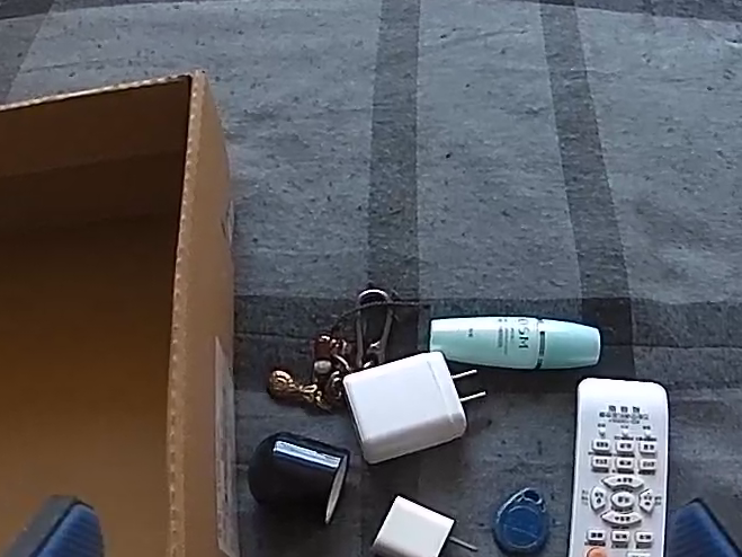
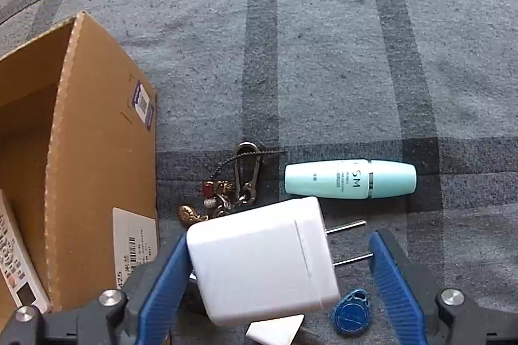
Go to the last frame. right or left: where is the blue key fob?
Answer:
right
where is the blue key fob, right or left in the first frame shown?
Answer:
right
